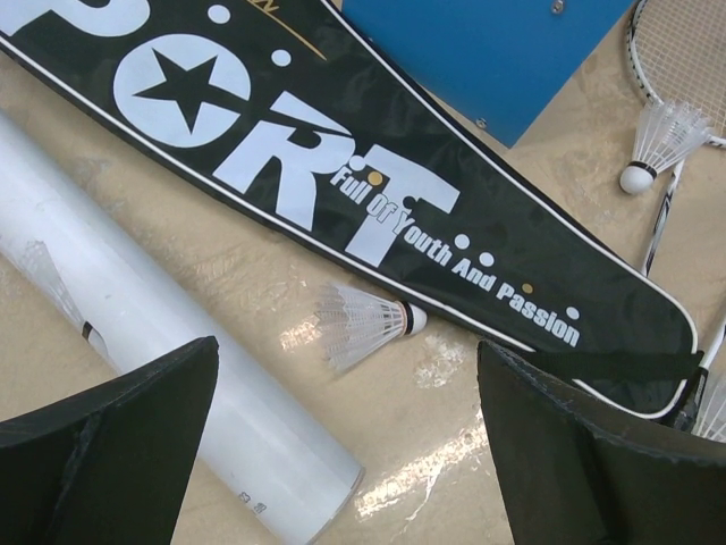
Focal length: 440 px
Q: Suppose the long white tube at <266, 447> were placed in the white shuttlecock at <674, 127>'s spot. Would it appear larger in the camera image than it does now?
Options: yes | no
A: no
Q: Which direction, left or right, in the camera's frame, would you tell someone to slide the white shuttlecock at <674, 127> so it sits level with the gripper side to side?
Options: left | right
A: left
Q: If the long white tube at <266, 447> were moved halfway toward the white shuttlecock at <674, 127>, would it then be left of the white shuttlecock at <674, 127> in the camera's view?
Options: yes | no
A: yes
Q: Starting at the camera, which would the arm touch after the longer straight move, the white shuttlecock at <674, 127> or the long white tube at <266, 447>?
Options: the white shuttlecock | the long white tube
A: the white shuttlecock
